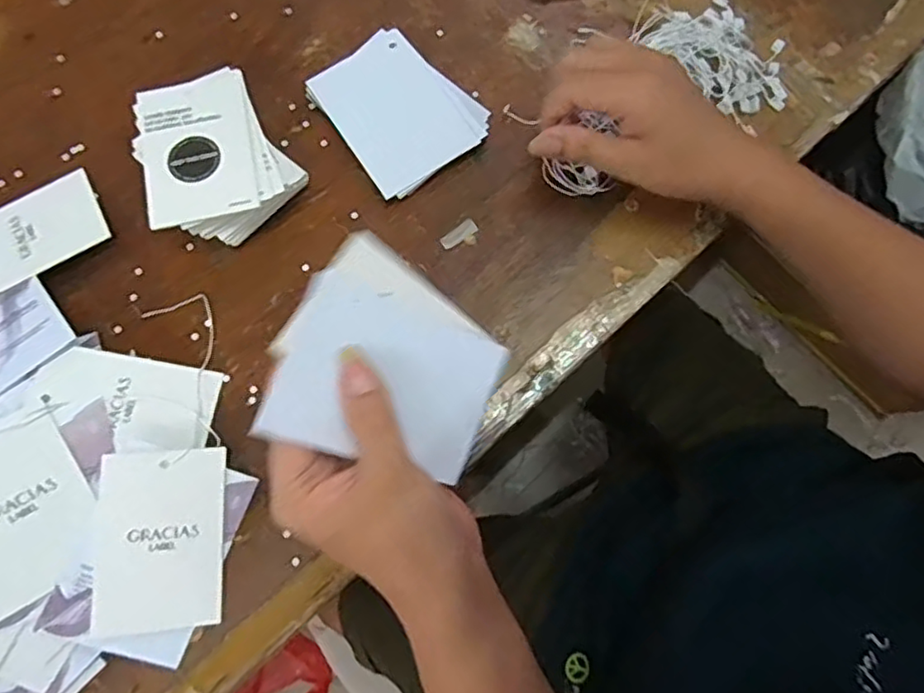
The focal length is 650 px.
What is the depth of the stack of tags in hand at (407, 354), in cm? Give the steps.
Edges: (368, 231), (280, 442)
Real span ≈ 10.2 cm
Span in the image = √((368 - 280)² + (442 - 231)²) = 229 px
Distance from the camera = focal length × real span / span in the image = 650 × 10.2 / 229 = 29.0 cm
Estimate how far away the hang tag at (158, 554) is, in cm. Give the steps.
Edges: (157, 452), (157, 632)
Real span ≈ 9.6 cm
Span in the image = 632 - 452 = 180 px
Distance from the camera = focal length × real span / span in the image = 650 × 9.6 / 180 = 34.7 cm
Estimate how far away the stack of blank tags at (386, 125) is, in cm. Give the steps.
Edges: (358, 48), (445, 166)
Real span ≈ 9.5 cm
Span in the image = √((445 - 358)² + (166 - 48)²) = 147 px
Distance from the camera = focal length × real span / span in the image = 650 × 9.5 / 147 = 42.0 cm
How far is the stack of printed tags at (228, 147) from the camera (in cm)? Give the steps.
Edges: (228, 67), (228, 246)
Real span ≈ 10.9 cm
Span in the image = 246 - 67 = 179 px
Distance from the camera = focal length × real span / span in the image = 650 × 10.9 / 179 = 39.6 cm
